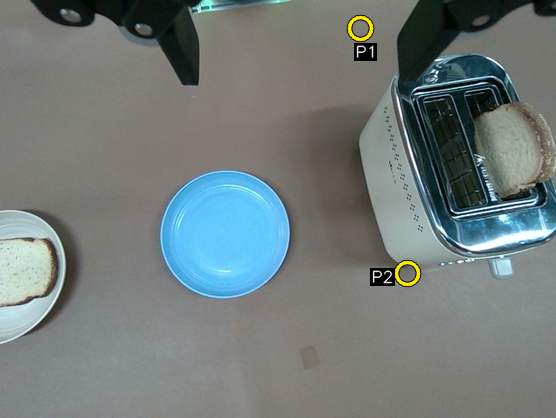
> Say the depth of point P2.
533 mm from the camera.
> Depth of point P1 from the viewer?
Somewhere near 645 mm.
